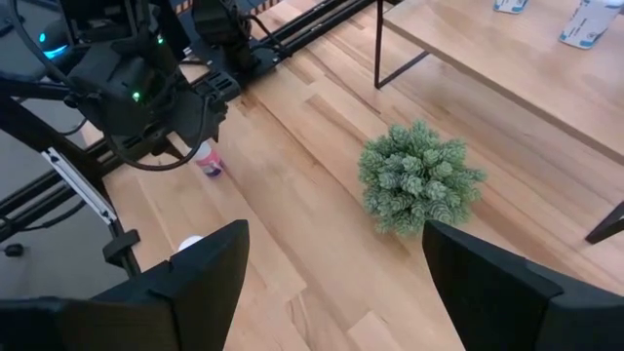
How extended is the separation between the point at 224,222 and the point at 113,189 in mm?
246

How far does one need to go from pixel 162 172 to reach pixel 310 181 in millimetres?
284

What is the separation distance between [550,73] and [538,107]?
0.057m

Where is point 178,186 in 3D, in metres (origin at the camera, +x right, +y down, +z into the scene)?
(-0.233, 0.017, 0.569)

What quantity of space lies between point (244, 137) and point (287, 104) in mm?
107

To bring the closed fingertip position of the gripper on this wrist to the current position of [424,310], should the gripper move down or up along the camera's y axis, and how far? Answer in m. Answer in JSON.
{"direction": "down", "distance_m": 0.153}

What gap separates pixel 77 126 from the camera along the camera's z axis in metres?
0.595

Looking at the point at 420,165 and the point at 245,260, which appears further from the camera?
the point at 420,165

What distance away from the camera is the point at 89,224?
0.553 m

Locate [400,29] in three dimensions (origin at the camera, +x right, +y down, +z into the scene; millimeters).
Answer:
(134, -217, 464)

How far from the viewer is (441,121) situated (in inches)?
21.54

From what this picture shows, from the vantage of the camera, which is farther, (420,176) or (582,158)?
(582,158)

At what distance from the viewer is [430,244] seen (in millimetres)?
103

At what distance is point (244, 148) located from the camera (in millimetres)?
587

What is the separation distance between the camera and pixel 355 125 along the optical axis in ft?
1.880

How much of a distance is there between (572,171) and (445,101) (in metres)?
0.219

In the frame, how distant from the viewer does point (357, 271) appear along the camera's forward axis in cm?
44.5

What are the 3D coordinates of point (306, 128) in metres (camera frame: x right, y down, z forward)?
(-0.004, -0.091, 0.587)

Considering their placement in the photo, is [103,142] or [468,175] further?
[103,142]

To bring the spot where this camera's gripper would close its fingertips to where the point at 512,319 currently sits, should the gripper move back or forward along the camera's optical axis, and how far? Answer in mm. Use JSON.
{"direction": "back", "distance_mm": 41}

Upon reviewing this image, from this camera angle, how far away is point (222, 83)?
45.6 centimetres

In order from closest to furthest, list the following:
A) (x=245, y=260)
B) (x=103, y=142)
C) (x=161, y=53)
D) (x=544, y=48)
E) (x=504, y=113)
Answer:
(x=245, y=260)
(x=161, y=53)
(x=544, y=48)
(x=504, y=113)
(x=103, y=142)

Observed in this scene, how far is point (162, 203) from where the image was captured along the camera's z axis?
21.96 inches

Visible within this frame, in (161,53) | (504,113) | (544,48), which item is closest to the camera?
(161,53)

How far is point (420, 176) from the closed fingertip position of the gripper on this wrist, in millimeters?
289

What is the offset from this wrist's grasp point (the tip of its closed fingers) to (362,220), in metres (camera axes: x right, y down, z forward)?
(0.070, 0.047, 0.372)

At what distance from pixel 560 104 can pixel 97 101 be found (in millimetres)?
487
